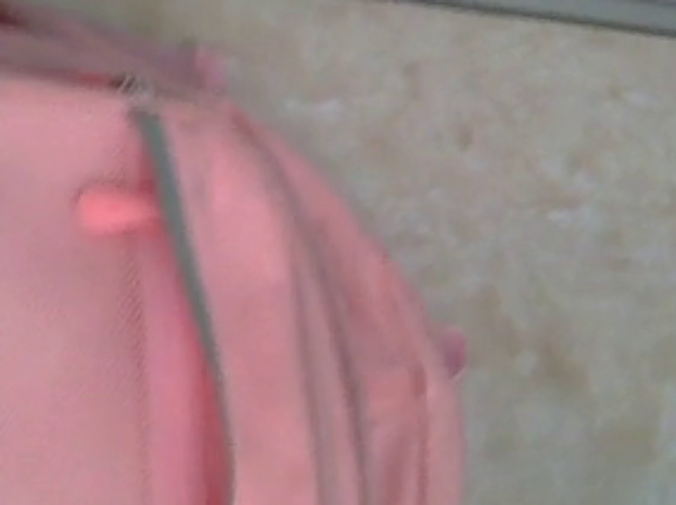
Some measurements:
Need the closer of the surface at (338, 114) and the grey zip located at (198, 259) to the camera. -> the grey zip located at (198, 259)
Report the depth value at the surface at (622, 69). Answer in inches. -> 24.2 inches
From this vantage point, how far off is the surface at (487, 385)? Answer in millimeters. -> 488 millimeters
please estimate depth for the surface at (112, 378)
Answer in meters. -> 0.284 meters
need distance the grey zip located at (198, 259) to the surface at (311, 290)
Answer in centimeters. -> 5.8 centimeters
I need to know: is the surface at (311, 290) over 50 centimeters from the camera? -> no
